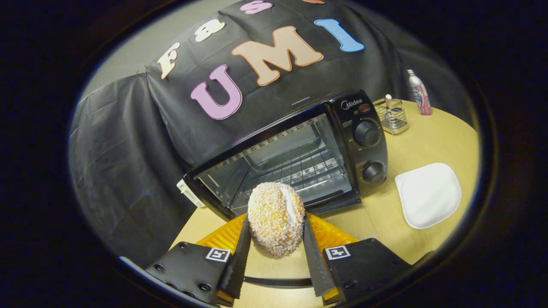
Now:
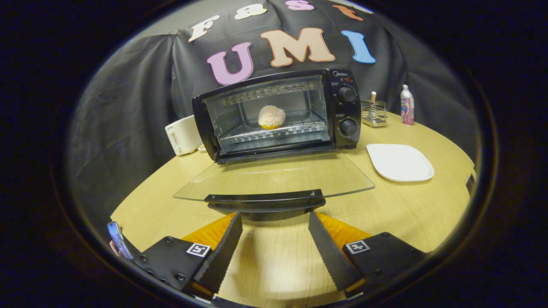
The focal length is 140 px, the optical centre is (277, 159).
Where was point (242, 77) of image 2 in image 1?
[233, 107]
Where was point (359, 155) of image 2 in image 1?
[387, 195]
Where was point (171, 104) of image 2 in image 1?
[175, 151]
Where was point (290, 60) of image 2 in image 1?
[276, 72]
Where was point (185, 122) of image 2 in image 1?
hidden
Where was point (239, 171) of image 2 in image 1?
hidden
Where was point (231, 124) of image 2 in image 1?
[239, 179]
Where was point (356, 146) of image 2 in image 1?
[384, 179]
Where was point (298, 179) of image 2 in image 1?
hidden
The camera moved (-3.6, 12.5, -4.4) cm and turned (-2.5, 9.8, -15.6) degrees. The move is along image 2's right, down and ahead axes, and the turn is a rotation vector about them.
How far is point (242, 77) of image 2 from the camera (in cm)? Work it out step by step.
Same point in image 1: (233, 107)
Lens distortion: too large to triangulate
Depth by eye ≈ 63.8 cm
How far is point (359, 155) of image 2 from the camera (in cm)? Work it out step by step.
Same point in image 1: (387, 195)
Lens distortion: too large to triangulate
Depth by eye ≈ 26.9 cm
